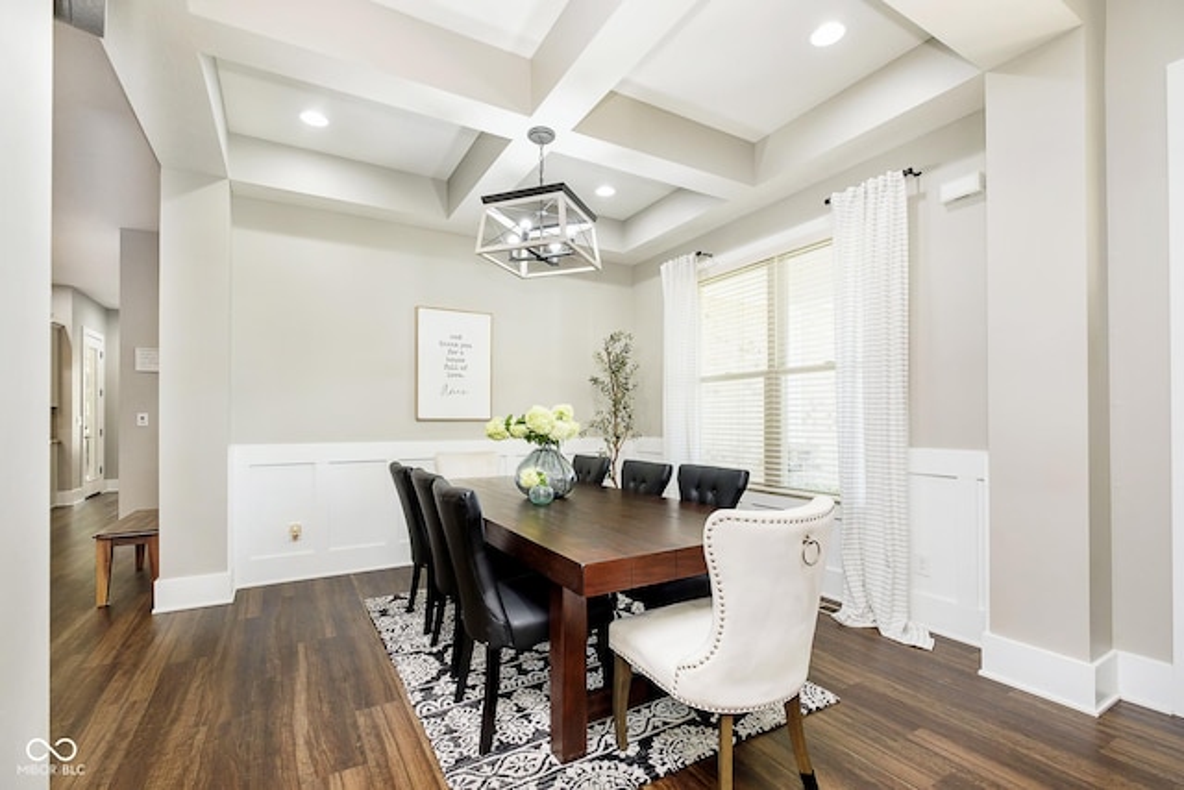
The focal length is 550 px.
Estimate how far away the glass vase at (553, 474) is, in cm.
292.4
